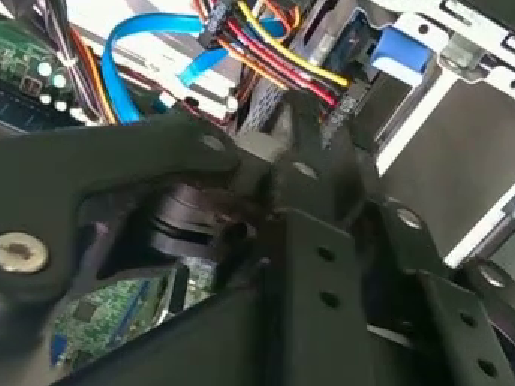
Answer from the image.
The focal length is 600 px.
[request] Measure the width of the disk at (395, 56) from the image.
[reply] 1.7 centimeters
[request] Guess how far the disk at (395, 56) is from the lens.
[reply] 18.4 centimeters
